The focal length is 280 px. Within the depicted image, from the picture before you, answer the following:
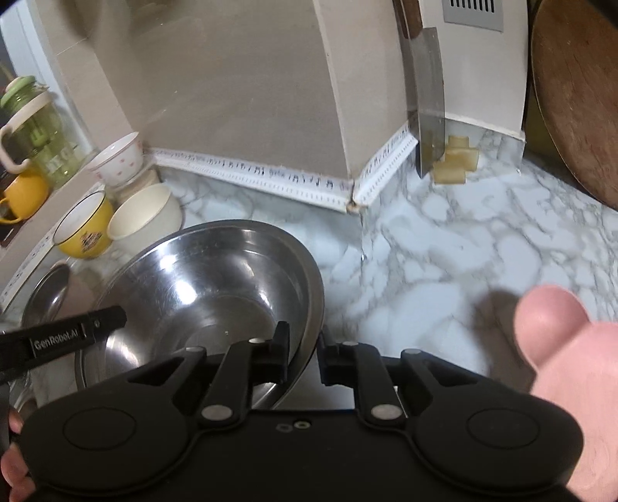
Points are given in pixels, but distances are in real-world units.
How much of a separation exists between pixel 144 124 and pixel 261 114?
1.018ft

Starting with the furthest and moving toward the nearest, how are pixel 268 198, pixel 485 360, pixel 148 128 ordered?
pixel 148 128
pixel 268 198
pixel 485 360

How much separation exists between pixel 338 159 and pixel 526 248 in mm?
228

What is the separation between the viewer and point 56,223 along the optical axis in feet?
1.329

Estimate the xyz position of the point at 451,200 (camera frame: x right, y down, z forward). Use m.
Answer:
(0.183, -0.077, 0.315)

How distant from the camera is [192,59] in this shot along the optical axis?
0.233 m

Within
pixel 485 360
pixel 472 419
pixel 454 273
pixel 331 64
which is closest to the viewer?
pixel 472 419

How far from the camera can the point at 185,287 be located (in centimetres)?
21.3

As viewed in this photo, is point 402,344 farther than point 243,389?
Yes

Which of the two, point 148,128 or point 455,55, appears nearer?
point 455,55

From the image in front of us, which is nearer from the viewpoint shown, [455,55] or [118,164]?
[455,55]

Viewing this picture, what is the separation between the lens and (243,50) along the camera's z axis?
7.66 inches

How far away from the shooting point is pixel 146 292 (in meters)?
0.201

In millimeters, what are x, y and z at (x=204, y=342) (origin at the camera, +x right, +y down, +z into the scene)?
(-71, 57, 193)

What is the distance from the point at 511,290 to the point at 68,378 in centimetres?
53.2

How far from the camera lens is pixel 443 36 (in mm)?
256

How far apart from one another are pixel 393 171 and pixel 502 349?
20.5 centimetres

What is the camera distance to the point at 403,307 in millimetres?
244

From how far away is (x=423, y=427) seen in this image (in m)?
0.049

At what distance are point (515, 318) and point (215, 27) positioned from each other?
0.335 meters

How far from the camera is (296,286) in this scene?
175mm

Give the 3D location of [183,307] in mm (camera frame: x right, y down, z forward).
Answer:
(-93, 35, 210)

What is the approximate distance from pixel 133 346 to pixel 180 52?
298mm
